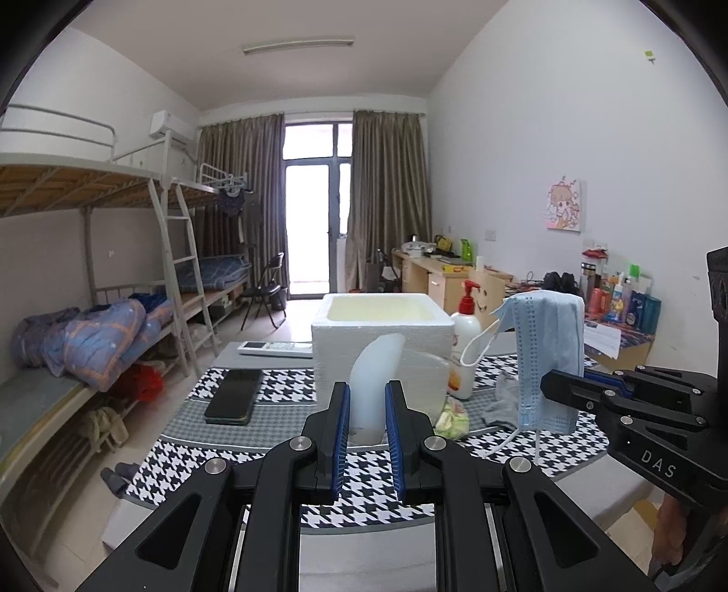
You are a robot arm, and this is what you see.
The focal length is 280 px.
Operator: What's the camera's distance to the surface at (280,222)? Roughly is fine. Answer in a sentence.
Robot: From where the picture was taken, the surface at (280,222) is about 11 feet away.
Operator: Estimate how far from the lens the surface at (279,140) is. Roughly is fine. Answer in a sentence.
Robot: The estimated depth of the surface at (279,140) from the camera is 10 feet.
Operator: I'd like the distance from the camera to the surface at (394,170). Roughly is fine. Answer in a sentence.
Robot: The distance from the camera to the surface at (394,170) is 11 feet.
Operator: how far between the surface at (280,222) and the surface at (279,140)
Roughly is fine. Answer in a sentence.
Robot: Taking depth into account, the surface at (280,222) and the surface at (279,140) are 4 feet apart.
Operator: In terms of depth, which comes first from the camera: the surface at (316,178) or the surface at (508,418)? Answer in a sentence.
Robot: Of the surface at (316,178) and the surface at (508,418), the shallower in depth is the surface at (508,418).
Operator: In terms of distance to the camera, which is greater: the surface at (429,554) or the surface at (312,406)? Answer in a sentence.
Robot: Of the surface at (429,554) and the surface at (312,406), the one farther from the camera is the surface at (312,406).
